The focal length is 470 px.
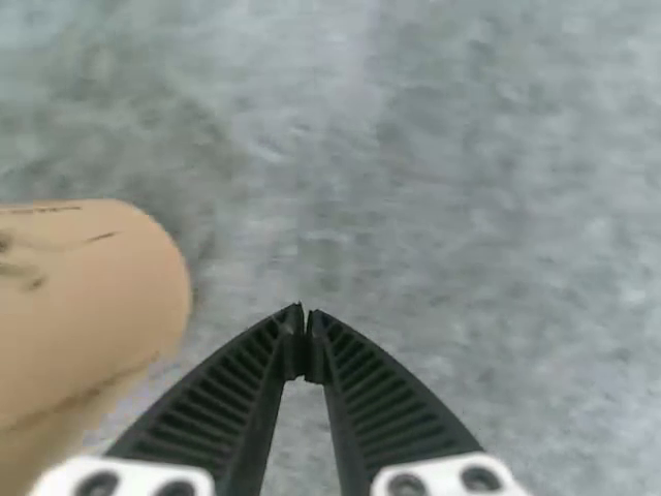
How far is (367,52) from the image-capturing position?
140 mm

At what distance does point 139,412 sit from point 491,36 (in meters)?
0.162

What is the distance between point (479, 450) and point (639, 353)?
100mm

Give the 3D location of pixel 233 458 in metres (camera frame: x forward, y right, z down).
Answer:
(0.083, -0.016, 0.038)

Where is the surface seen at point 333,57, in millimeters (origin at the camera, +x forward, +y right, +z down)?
(140, 2, -55)

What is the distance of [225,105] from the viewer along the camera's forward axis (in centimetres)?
14.3

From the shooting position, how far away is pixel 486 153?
0.470ft

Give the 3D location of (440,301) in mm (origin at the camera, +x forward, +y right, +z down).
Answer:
(149, 36, 18)

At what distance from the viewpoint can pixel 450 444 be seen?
3.28 inches

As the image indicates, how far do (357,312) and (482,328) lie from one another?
4.0cm

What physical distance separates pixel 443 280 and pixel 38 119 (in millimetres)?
135

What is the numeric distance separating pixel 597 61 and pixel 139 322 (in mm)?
150

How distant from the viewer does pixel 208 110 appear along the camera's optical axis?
143 mm

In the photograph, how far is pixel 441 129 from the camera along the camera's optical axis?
0.142 metres

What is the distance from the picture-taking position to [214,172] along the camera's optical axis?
14.5 centimetres

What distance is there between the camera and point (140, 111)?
0.470ft

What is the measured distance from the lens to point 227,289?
0.149m

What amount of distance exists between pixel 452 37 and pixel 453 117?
2.3 cm
